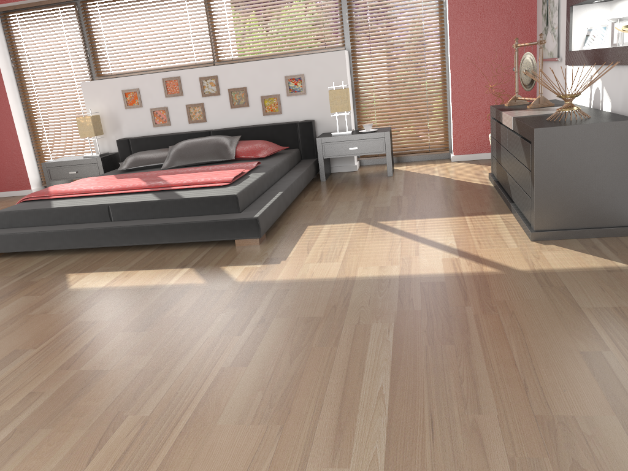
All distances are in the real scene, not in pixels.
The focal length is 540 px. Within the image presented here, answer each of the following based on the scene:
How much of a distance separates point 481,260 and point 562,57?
2.43 m

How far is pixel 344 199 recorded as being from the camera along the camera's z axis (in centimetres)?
444

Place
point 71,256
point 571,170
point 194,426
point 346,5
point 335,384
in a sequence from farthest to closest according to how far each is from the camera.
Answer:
point 346,5 > point 71,256 > point 571,170 > point 335,384 > point 194,426

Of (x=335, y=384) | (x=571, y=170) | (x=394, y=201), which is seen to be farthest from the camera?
(x=394, y=201)

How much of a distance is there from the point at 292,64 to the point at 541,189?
129 inches

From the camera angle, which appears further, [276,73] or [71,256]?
[276,73]

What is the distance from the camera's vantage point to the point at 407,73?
5564 mm

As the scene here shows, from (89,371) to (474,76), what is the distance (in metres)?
4.53

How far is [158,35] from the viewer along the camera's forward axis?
19.5 feet

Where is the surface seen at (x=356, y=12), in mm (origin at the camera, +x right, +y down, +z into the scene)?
(434, -2268, 5533)

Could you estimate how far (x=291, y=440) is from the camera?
1.55 meters

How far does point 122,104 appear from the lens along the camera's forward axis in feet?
19.3

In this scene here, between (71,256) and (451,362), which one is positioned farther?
(71,256)

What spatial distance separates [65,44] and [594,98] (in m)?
5.46

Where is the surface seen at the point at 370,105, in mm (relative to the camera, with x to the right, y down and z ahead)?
(597, -1372, 5726)

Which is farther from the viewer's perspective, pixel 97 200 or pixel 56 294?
pixel 97 200

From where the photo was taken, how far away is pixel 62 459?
159 centimetres

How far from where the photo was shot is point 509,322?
6.87ft

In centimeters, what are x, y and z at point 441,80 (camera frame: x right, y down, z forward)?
(130, -158, 554)

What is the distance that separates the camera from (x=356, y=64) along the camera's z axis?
564 cm

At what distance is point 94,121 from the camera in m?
5.74

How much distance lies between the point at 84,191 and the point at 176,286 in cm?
167

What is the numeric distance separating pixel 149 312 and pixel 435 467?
1.63m
